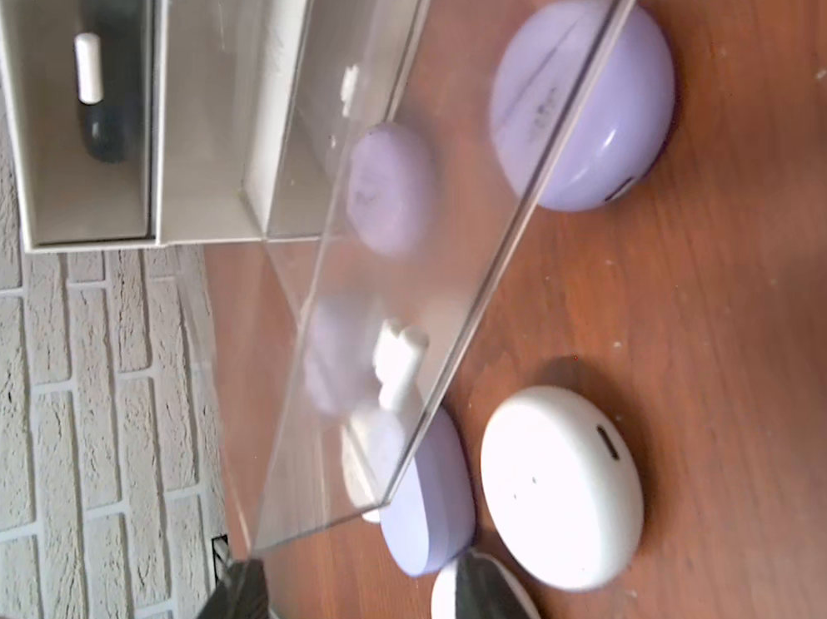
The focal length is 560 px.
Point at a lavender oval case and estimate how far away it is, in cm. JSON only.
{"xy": [427, 519], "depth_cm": 18.9}
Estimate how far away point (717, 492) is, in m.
0.119
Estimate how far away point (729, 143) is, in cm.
11.3
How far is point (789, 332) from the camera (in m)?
0.105
